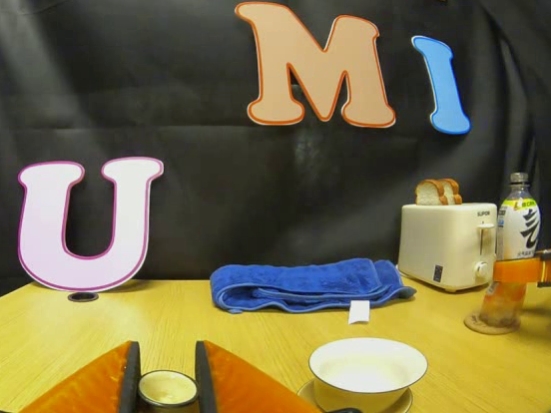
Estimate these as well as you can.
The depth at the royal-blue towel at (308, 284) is 52.2 cm.
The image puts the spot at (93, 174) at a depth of 55.8 cm.
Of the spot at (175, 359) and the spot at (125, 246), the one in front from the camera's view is the spot at (175, 359).
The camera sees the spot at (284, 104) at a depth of 62.2 cm.
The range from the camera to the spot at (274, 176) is 64.8 cm.
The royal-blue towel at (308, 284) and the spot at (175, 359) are 28.5 cm apart.
